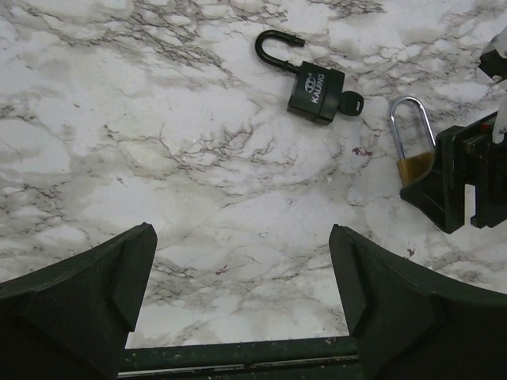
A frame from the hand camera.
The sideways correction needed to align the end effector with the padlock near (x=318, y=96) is 0.070 metres to the right.
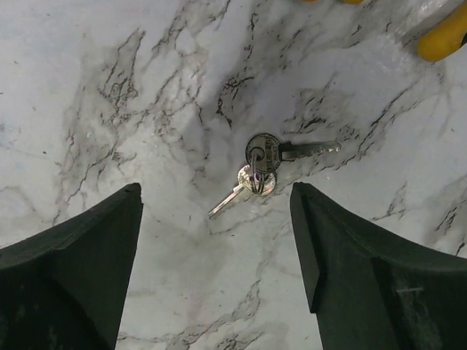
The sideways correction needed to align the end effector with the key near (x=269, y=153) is 0.024 metres to the right.
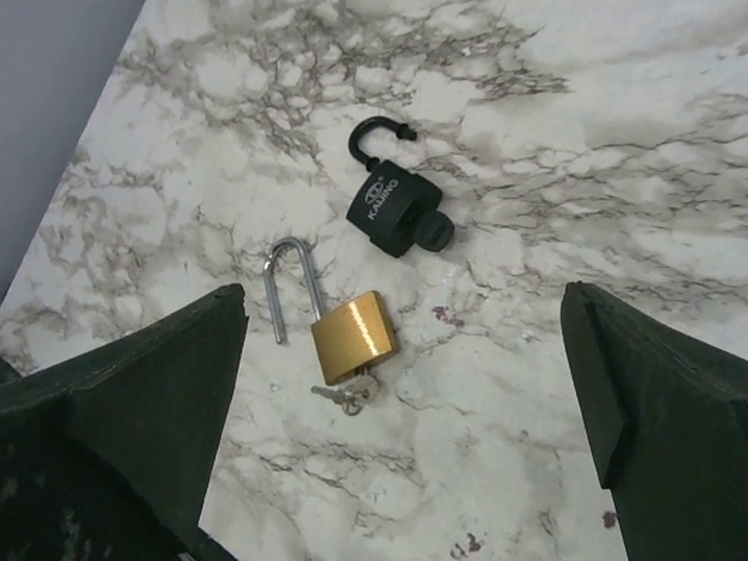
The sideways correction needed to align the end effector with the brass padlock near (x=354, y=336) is 0.043 metres to the left.
